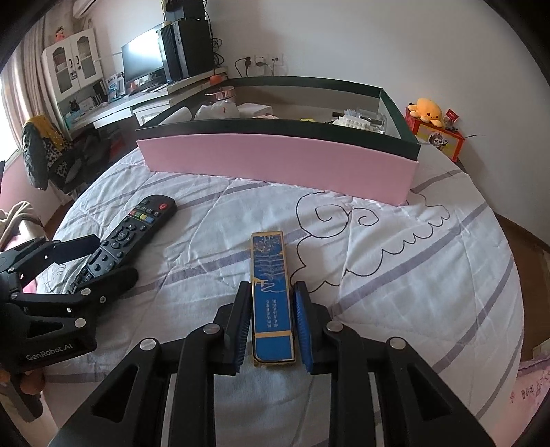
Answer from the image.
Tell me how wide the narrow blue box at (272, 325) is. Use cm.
1.8 cm
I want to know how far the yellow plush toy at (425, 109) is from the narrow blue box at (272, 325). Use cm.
113.2 cm
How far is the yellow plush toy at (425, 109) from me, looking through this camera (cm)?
66.9 cm
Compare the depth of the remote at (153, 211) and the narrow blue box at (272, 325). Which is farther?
The remote
